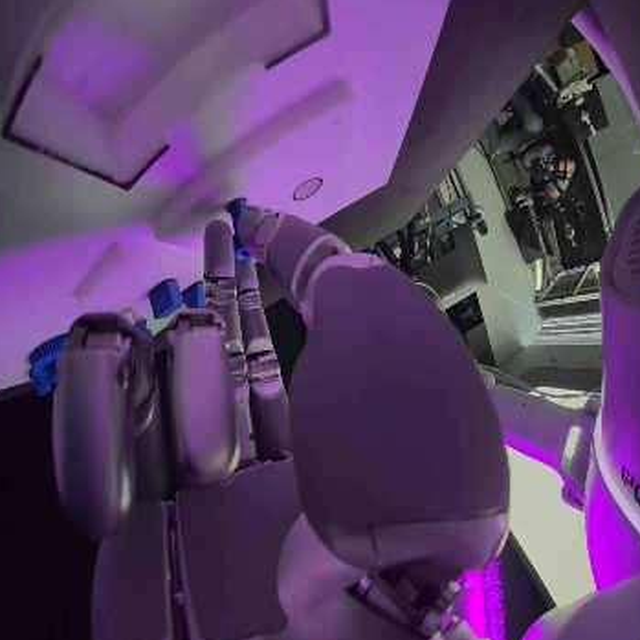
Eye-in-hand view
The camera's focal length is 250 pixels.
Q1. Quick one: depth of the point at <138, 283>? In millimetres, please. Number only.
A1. 131

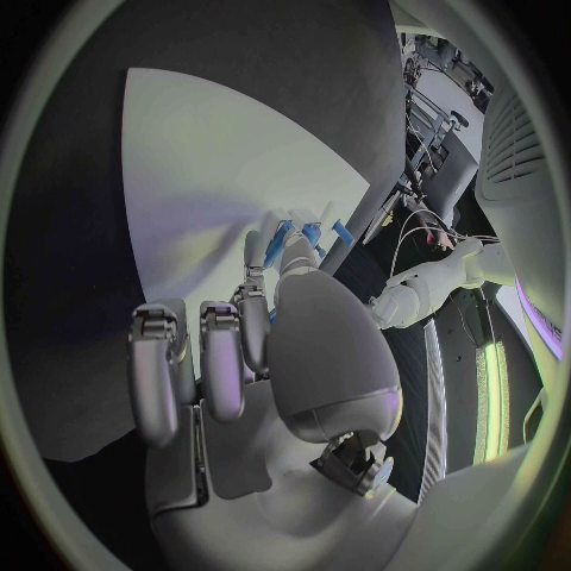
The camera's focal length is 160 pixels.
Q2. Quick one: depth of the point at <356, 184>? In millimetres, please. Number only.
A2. 239

